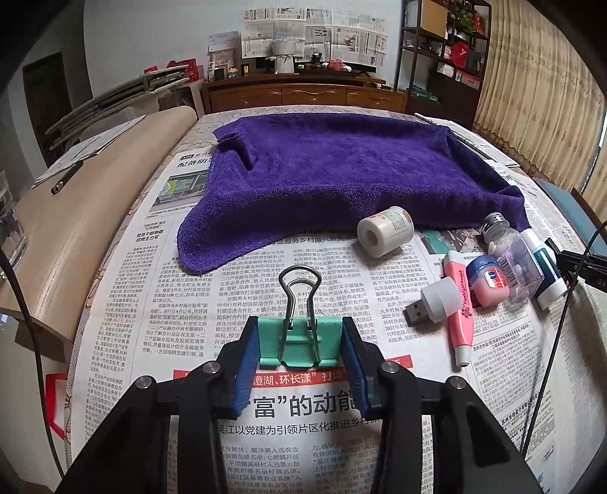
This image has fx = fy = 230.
Q1. Does the tape roll at (384, 230) stretch wider than 10 millimeters?
A1. Yes

Q2. Which of the pink tube at (459, 304) and the tape roll at (384, 230) is at the greater distance from the camera?
A2. From the camera's viewpoint, the farther of the pink tube at (459, 304) and the tape roll at (384, 230) is the tape roll.

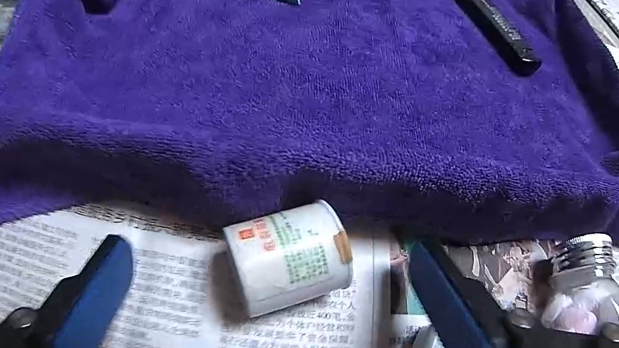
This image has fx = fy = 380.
Q3. Which of the small white bottle at (286, 262) and the purple towel at (277, 105) is at the greater distance from the camera?
A3. From the camera's viewpoint, the farther of the small white bottle at (286, 262) and the purple towel at (277, 105) is the purple towel.

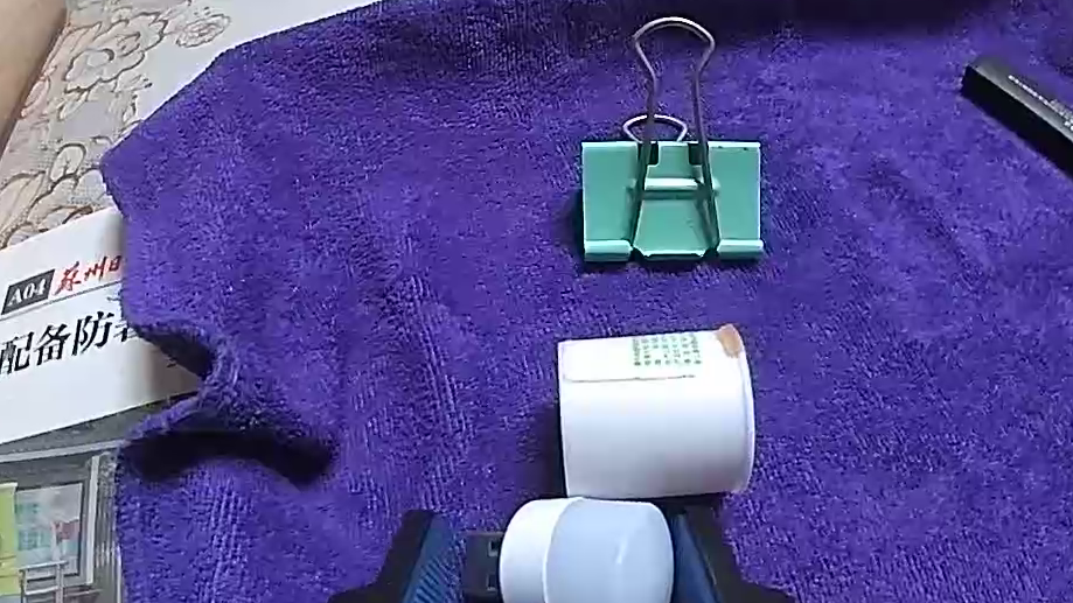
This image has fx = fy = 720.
Q4. Which of the green binder clip at (670, 205) and the white bottle at (653, 415) is at the greater distance from the camera?
A4. From the camera's viewpoint, the farther of the green binder clip at (670, 205) and the white bottle at (653, 415) is the green binder clip.

